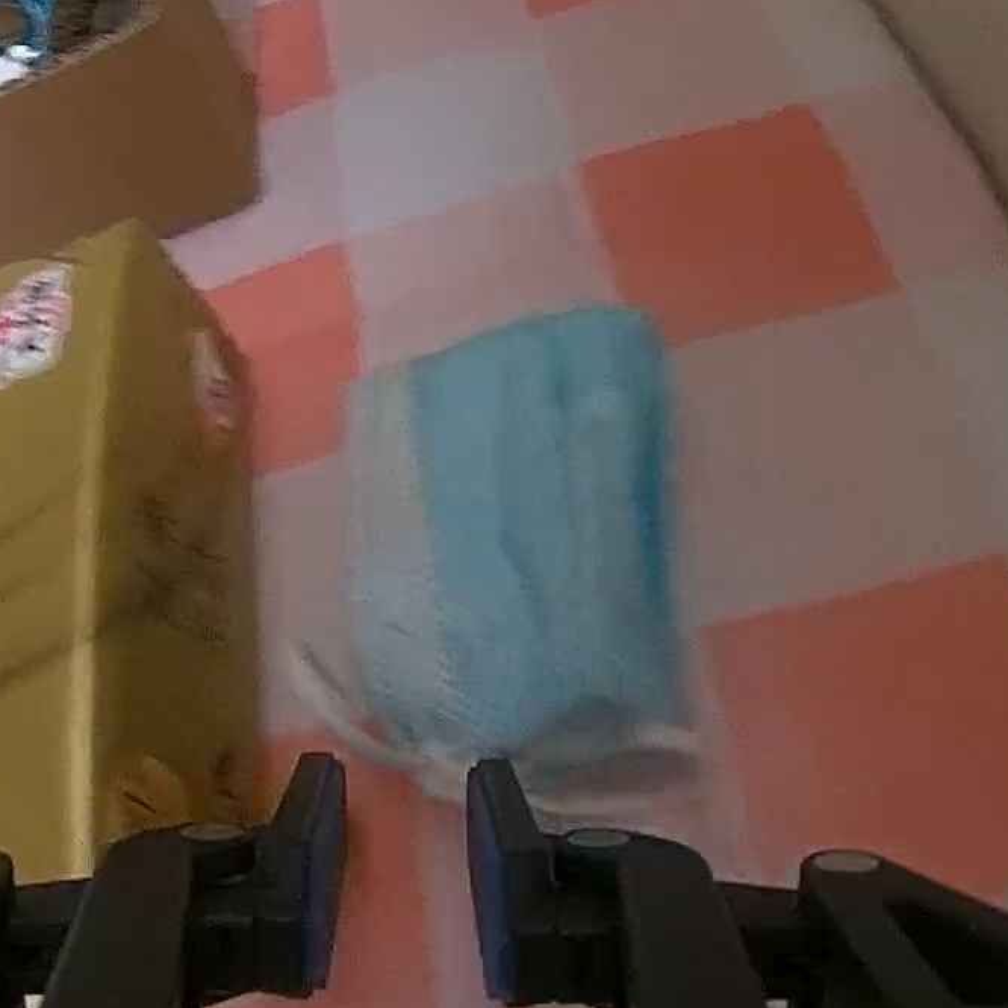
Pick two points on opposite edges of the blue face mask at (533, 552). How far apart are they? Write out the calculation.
True size ~ 5.4 cm
Edges: (344, 564), (675, 544)
Apparent size = sqrt((675 - 344)**2 + (564 - 544)**2) = 332 px
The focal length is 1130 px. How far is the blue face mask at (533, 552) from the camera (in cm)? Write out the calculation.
Depth = focal length * true size / apparent size = 1130 * 5.4 / 332 = 18.4 cm
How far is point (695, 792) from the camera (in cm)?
17.7
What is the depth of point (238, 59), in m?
0.281
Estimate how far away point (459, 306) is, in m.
0.236
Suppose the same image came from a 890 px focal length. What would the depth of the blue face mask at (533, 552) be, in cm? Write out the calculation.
Depth = focal length * true size / apparent size = 890 * 5.4 / 332 = 14.5 cm
